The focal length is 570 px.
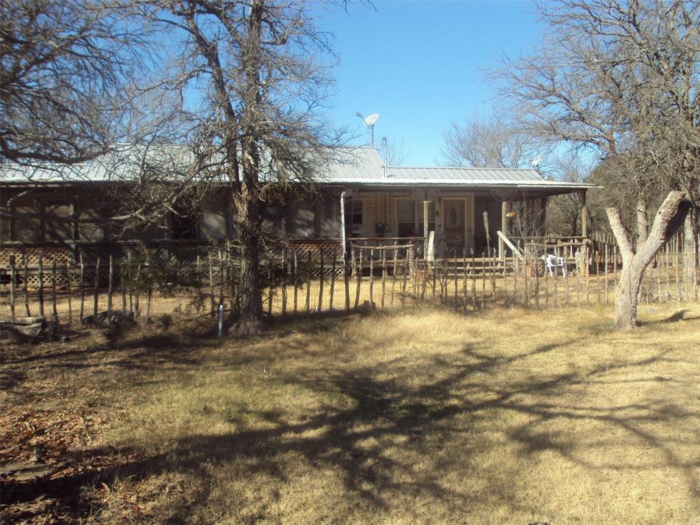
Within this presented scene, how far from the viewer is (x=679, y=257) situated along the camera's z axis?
1221 cm

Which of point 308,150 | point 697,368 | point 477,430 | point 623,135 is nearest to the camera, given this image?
point 477,430

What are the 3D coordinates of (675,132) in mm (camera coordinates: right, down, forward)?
(7086, -2824, 12500)

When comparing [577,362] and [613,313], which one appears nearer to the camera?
[577,362]

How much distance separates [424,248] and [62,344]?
9.85m

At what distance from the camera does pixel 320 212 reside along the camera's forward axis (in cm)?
1750

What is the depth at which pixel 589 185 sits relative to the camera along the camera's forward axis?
17.6 m

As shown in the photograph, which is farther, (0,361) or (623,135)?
(623,135)

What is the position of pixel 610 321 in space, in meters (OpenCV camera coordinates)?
(4.39, 1.00, 9.69)

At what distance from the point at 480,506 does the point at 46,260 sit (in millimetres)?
14743

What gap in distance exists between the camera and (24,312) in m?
10.1

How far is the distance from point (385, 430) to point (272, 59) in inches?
206

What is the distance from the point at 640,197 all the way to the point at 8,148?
44.0 ft

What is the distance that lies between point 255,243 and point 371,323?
7.35ft

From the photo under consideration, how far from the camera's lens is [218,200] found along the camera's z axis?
54.0 feet

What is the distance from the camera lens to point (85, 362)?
716 centimetres

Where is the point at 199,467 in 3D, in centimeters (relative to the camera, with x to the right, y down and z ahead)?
(-111, 151, 423)

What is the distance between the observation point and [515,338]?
857cm

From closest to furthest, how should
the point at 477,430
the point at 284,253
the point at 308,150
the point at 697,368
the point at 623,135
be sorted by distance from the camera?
the point at 477,430 → the point at 697,368 → the point at 308,150 → the point at 284,253 → the point at 623,135

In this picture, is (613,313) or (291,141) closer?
(291,141)

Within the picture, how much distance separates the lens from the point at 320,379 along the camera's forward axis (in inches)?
256

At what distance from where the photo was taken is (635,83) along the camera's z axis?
13.3 m

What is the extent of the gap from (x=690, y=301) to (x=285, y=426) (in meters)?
9.67
